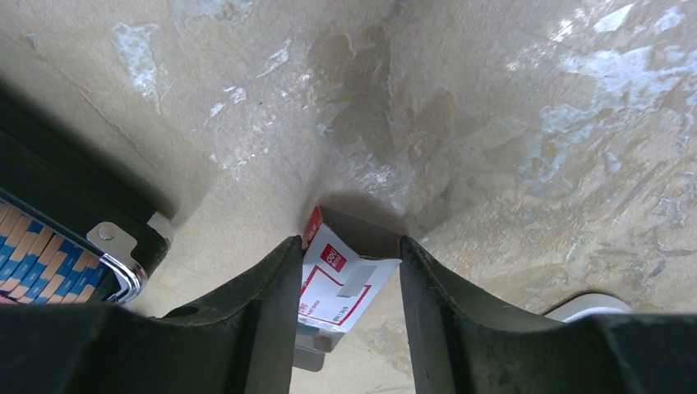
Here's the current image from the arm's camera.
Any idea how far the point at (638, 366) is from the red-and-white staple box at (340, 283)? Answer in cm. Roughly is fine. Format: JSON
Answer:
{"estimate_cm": 12}
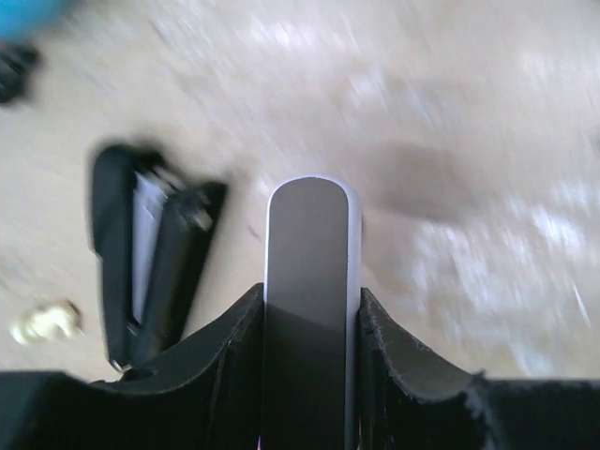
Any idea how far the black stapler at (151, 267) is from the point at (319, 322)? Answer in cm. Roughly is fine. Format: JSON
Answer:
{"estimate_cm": 13}
